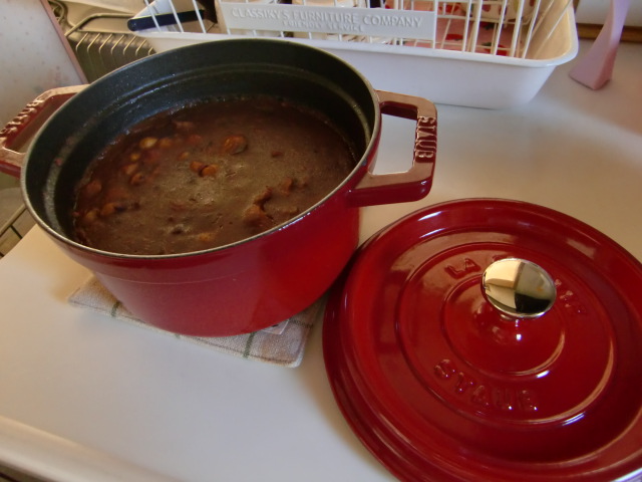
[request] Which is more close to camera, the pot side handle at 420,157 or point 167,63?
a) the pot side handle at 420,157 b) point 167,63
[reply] a) the pot side handle at 420,157
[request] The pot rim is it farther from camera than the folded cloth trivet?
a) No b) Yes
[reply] a) No
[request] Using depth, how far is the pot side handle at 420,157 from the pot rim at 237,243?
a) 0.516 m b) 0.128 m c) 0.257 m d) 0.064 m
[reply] b) 0.128 m
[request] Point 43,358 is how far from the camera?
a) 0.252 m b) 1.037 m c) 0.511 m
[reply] c) 0.511 m
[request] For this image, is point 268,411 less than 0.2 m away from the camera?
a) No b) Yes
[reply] a) No
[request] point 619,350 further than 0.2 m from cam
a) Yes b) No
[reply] a) Yes
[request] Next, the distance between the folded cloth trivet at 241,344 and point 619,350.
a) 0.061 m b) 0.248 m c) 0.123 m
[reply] b) 0.248 m
